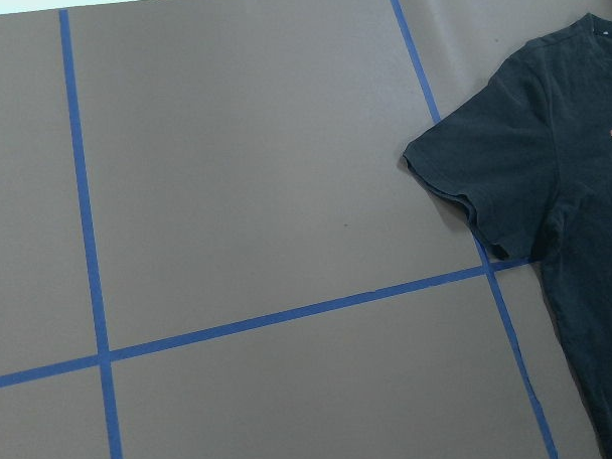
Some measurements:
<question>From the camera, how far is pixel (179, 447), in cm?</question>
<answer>42.3 centimeters</answer>
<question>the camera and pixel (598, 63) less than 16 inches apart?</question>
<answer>no</answer>
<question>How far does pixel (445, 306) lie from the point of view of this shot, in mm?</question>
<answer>493 millimeters</answer>
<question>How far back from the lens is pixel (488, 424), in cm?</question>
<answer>46.3 centimeters</answer>
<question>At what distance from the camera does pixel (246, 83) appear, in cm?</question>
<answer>54.3 centimeters</answer>
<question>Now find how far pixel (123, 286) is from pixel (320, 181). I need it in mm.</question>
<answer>230 millimeters</answer>
